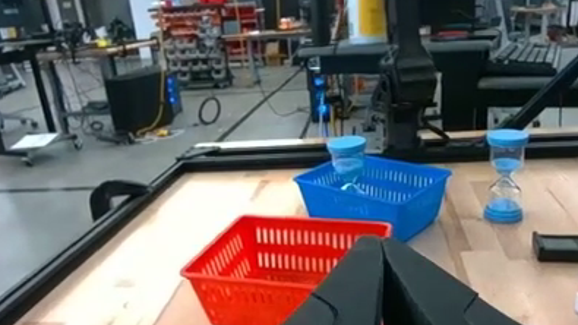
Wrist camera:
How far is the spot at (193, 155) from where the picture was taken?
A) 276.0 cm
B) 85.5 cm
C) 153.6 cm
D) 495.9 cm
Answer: B
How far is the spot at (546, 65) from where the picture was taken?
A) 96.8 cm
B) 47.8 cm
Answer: A
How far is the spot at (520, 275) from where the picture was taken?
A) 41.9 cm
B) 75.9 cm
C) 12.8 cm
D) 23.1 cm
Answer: A
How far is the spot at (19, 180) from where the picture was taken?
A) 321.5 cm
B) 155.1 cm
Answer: A
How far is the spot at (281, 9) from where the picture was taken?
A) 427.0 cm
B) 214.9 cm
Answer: A
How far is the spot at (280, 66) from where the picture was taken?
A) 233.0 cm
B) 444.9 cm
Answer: B
